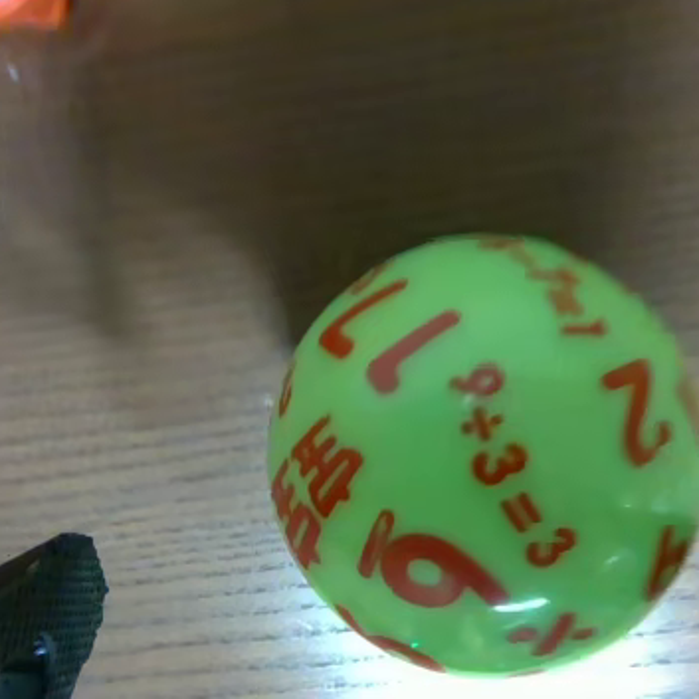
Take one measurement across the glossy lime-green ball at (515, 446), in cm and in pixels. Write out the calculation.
True size ≈ 5.7 cm
Opposite edges: (280, 520), (694, 391)
Size in pixels = √((694 - 280)² + (520 - 391)²) = 434 px
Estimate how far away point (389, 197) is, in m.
0.126
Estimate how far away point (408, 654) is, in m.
0.080
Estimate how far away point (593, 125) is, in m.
0.124
